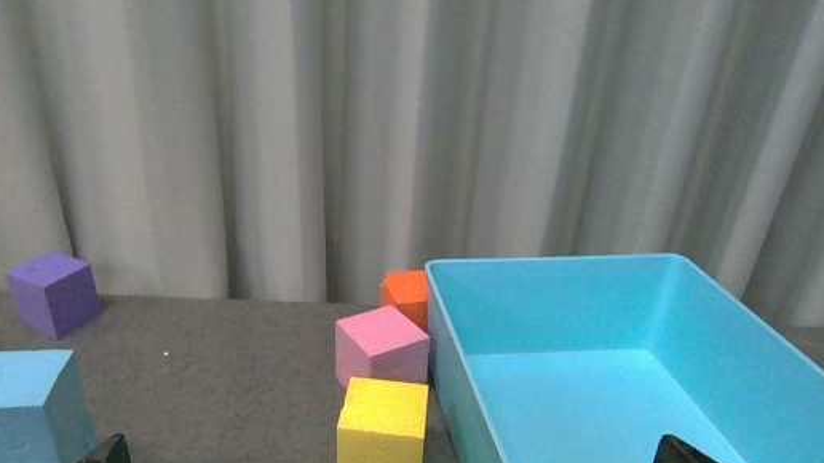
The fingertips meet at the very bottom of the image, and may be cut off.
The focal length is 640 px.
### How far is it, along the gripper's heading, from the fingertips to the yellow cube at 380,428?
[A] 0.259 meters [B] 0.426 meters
[A] 0.259 meters

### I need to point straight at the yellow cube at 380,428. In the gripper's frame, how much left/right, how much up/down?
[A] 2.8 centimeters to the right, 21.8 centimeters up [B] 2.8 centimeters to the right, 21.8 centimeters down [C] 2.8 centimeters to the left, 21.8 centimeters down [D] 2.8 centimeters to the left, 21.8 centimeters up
[B] 2.8 centimeters to the right, 21.8 centimeters down

